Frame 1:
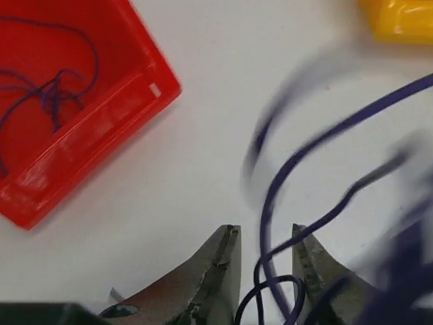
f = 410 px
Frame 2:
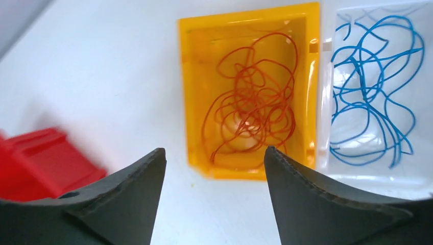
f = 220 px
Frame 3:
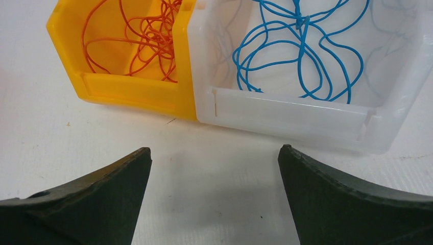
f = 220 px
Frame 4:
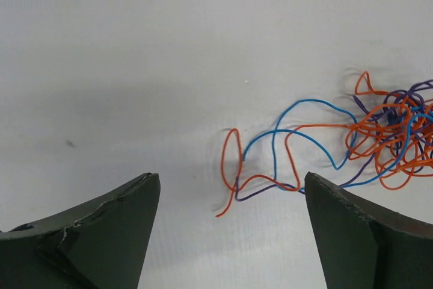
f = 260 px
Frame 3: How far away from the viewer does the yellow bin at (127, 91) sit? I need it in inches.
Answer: The depth of the yellow bin at (127, 91) is 6.9 inches.
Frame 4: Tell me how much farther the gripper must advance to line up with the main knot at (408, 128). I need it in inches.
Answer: The approach-axis offset between the TCP and the main knot at (408, 128) is 2.4 inches.
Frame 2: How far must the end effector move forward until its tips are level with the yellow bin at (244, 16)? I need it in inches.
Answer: The forward distance from the fingertips along the gripper's pointing direction to the yellow bin at (244, 16) is 4.1 inches.
